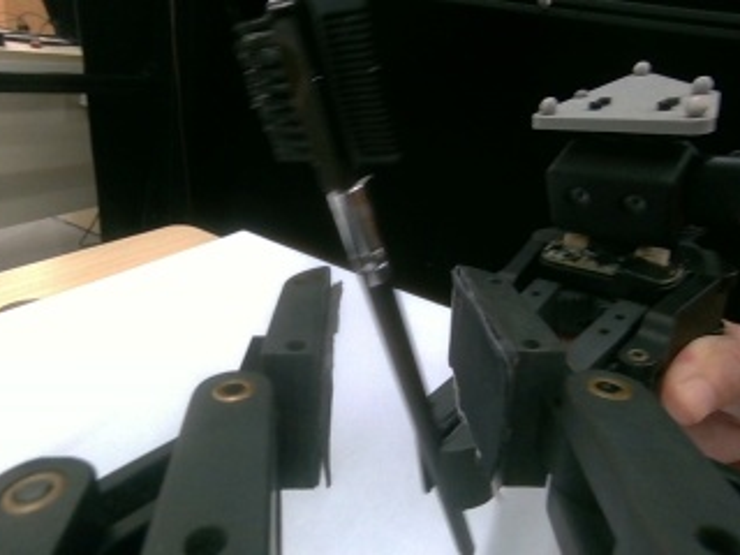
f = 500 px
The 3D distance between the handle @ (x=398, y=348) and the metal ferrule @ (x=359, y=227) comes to 2.9 cm.
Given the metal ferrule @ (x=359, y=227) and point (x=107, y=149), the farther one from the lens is point (x=107, y=149).
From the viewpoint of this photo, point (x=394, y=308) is 10.0 cm away.
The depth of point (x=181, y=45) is 120.6 cm.
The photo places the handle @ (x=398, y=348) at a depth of 10.5 cm.
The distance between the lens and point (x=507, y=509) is 28.7 cm.
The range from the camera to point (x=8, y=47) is 128.5 cm.
